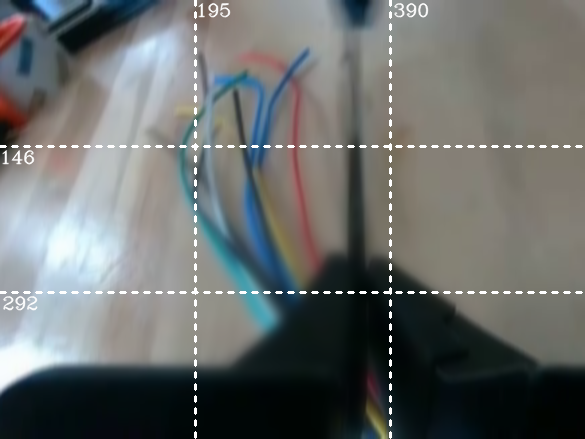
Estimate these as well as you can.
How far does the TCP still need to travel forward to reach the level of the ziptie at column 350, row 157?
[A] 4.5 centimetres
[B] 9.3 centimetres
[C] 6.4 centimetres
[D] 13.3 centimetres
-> [C]
